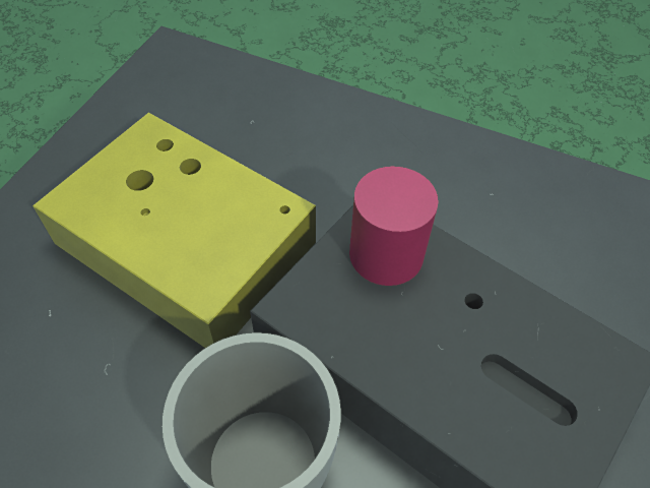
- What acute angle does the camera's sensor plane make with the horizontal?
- ~35°
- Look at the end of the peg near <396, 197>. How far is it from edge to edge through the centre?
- ~3.3 centimeters
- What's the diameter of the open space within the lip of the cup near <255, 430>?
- ~5.2 centimeters
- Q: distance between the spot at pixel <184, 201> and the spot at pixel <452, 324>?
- ~13.6 centimeters
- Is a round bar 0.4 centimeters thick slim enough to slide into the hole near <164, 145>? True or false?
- True
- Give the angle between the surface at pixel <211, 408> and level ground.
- ~84°
